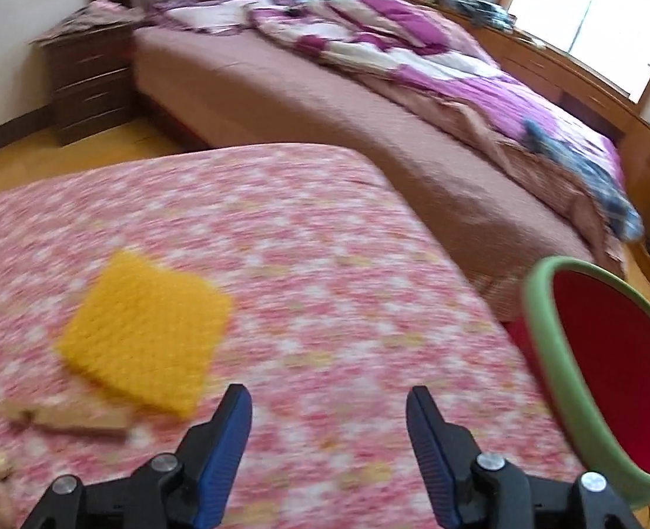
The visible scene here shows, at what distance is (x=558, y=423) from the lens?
18.1 centimetres

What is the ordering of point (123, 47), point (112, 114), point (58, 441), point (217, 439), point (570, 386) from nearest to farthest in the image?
point (217, 439)
point (58, 441)
point (570, 386)
point (123, 47)
point (112, 114)

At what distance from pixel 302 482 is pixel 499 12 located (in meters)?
3.400

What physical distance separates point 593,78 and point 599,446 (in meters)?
3.260

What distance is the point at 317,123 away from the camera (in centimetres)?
79.1

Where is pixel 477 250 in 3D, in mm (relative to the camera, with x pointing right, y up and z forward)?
(289, 30, 645)

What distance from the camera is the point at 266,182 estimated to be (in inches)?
11.92

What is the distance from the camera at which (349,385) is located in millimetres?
185

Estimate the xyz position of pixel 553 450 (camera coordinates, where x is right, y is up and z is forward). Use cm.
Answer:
(14.1, -11.0, 16.7)

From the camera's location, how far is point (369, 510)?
5.42 inches

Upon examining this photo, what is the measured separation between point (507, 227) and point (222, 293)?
22.35 inches

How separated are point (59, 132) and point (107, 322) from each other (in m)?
1.642

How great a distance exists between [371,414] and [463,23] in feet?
10.795

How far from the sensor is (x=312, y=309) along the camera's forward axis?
217 mm

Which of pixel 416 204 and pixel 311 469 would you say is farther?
pixel 416 204

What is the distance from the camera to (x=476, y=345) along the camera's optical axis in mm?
219

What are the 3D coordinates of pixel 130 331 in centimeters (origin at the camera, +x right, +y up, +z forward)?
(-9.8, -3.2, 16.1)

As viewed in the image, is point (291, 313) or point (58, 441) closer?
point (58, 441)

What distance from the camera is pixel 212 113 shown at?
1.049 metres

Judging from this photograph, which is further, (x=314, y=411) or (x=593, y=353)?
(x=593, y=353)

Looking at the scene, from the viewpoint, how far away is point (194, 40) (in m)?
1.120

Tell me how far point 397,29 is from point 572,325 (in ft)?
4.840

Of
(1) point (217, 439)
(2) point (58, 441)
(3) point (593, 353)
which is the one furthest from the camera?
(3) point (593, 353)
